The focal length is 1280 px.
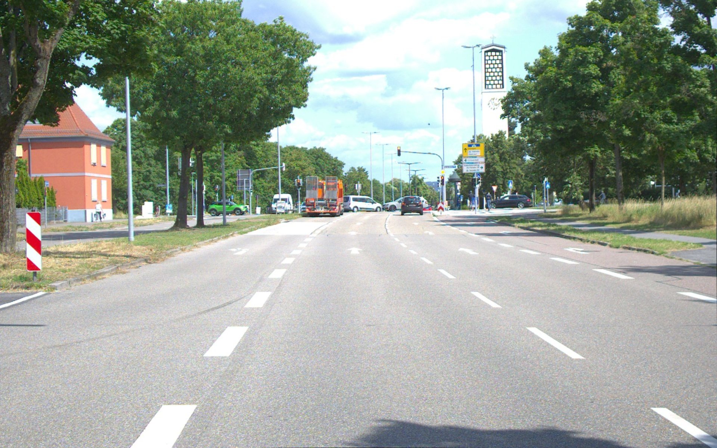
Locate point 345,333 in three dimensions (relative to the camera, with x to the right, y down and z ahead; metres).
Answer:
(-0.12, 1.28, 14.55)

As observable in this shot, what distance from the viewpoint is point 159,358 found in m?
12.1

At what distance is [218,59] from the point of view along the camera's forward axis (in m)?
58.0

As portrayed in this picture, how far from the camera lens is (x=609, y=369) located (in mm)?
11701

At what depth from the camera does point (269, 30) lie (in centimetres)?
6159

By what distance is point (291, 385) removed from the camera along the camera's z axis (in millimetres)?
10318

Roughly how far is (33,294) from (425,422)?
12786 mm

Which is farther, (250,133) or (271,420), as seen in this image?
(250,133)

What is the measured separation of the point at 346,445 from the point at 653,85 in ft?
157

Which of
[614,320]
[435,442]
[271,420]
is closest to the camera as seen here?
[435,442]

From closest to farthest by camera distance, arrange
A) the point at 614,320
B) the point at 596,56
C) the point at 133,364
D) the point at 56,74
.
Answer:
1. the point at 133,364
2. the point at 614,320
3. the point at 56,74
4. the point at 596,56

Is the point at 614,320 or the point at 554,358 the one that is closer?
the point at 554,358

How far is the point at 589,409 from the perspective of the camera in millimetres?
9349

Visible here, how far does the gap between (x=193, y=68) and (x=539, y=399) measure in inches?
2023

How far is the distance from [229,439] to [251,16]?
2187 inches

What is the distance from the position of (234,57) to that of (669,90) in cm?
1887

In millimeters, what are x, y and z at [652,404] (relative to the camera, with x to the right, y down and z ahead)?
(2234, 1386, 9656)

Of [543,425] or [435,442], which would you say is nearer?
[435,442]

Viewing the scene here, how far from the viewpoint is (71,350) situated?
1277 centimetres

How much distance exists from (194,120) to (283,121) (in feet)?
20.9

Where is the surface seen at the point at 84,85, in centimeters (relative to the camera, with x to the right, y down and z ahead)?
(-685, -335, 3224)

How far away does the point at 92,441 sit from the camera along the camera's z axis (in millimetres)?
8014

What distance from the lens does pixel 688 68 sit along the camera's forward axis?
51.8 metres
